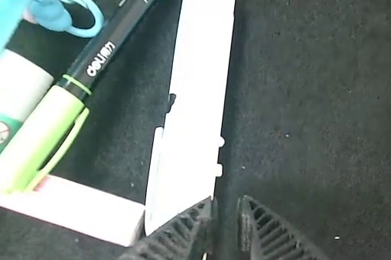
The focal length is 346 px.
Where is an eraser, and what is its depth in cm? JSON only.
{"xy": [74, 211], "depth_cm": 12.5}
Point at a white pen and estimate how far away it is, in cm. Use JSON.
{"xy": [194, 111], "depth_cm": 14.0}
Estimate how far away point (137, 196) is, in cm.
14.2
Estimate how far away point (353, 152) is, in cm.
14.8
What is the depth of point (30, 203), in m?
0.125
